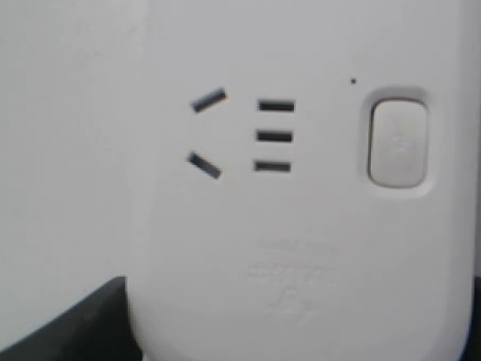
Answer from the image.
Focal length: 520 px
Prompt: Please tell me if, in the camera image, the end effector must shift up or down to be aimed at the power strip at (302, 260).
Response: Up

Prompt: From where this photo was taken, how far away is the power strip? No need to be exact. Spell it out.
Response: Ten centimetres

